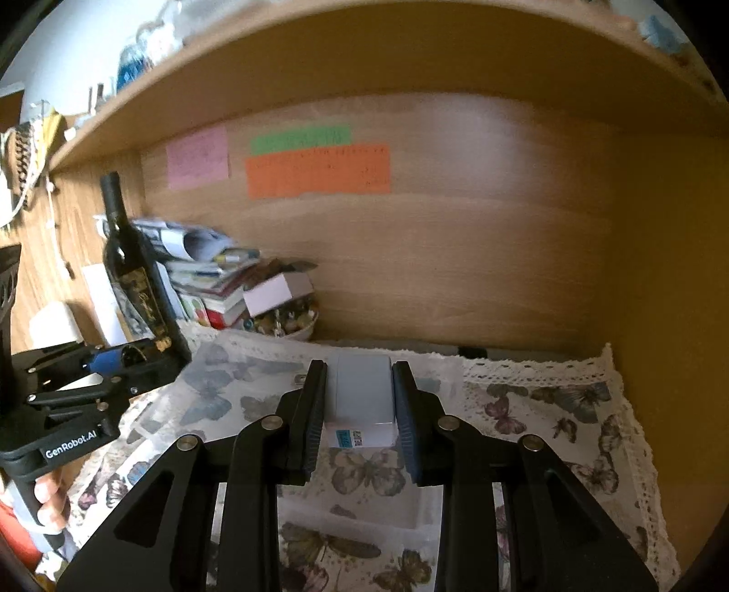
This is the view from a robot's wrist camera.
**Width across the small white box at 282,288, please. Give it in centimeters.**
3.5 centimeters

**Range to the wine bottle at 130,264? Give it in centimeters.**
25.1 centimeters

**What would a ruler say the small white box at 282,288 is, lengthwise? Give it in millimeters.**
92 millimeters

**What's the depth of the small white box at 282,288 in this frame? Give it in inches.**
13.3 inches

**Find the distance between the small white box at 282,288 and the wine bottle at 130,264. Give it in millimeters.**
199 millimeters

